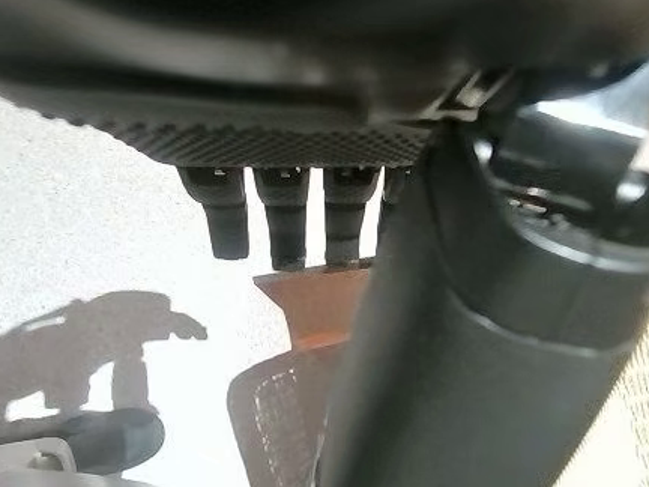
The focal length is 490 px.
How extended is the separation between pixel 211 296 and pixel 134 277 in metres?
0.10

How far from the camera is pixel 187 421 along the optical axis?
1.935 ft

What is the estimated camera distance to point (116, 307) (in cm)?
59.6

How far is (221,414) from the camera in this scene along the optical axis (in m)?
0.61

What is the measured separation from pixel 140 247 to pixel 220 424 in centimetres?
24.8

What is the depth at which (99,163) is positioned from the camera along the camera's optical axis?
63.9 centimetres

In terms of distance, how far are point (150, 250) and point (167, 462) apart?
0.26m

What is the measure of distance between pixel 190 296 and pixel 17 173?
0.813ft

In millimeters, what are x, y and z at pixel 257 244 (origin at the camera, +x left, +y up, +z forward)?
(98, -2, 709)

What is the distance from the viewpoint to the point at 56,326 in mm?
563

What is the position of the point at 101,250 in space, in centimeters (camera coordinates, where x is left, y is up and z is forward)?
(27.7, -1.0, 60.8)

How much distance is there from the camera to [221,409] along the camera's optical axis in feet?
2.01

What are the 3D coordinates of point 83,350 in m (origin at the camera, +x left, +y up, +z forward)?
(0.282, -0.126, 0.567)

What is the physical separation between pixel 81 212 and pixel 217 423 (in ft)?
1.02

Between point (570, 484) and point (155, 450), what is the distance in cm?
44.1

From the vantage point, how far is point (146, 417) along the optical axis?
0.57 m

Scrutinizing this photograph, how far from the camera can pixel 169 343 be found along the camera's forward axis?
60.9 centimetres

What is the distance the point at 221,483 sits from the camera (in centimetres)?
58.5
